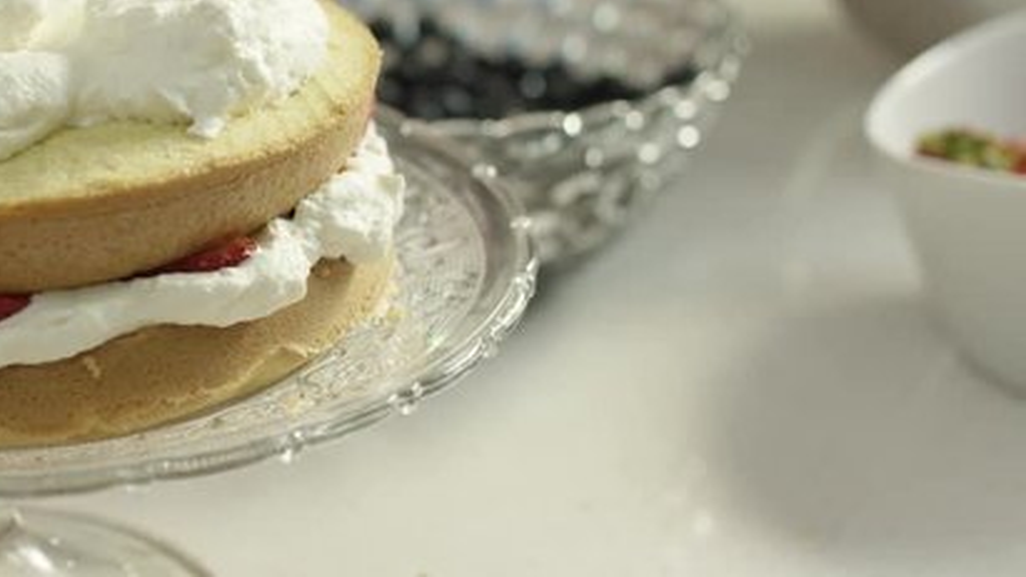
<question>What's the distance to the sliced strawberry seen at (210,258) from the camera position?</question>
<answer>roughly 89.6 centimeters</answer>
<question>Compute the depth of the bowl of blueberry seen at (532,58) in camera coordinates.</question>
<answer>roughly 124.8 centimeters</answer>
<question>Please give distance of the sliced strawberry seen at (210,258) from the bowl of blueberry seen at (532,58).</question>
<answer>roughly 37.1 centimeters</answer>
